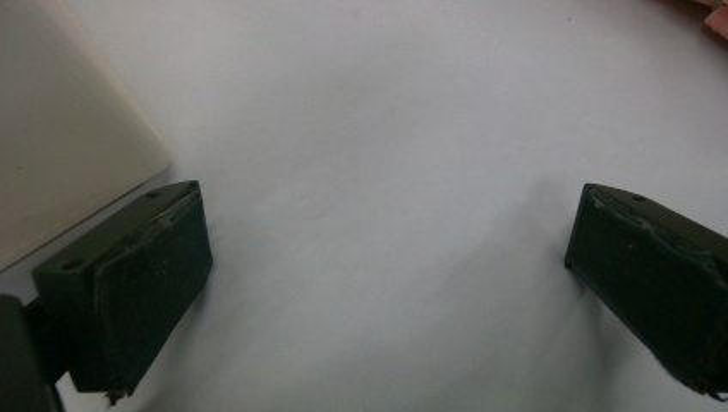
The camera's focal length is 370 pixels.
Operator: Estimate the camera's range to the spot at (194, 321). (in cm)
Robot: 9.2
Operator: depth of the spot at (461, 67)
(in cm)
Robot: 12.6
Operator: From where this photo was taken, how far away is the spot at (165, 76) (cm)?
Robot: 11.9
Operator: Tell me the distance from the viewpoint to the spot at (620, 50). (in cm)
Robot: 13.2
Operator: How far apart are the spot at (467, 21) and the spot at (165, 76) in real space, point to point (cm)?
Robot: 10.6
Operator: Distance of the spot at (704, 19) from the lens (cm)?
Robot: 13.6
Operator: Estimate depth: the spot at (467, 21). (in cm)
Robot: 13.4
